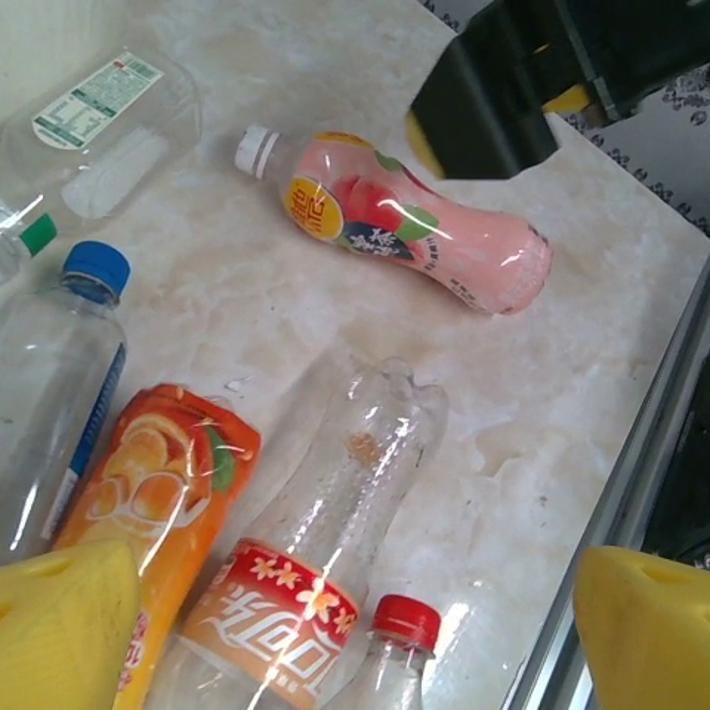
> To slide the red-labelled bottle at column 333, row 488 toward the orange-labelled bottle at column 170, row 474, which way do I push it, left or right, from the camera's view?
left
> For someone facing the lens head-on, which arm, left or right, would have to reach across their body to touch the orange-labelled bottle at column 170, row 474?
left
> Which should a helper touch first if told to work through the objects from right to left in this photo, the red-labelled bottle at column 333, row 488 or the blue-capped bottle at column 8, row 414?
the red-labelled bottle
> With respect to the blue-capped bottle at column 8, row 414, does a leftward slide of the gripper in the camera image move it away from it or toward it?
toward it
